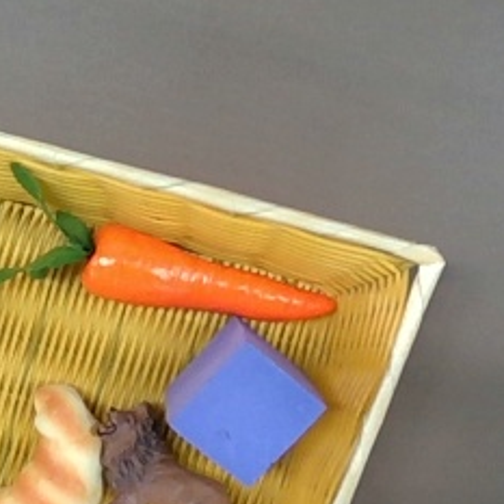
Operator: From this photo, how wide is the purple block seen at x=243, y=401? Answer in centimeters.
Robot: 7.4 cm
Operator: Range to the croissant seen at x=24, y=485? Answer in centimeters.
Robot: 49.3 cm
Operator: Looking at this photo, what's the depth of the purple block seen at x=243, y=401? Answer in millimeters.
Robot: 443 mm
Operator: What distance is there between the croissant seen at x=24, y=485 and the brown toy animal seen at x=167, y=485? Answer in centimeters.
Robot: 8.4 cm
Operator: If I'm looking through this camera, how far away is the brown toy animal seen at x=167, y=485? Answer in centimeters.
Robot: 49.2 cm
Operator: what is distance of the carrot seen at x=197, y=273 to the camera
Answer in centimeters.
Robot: 46.1 cm
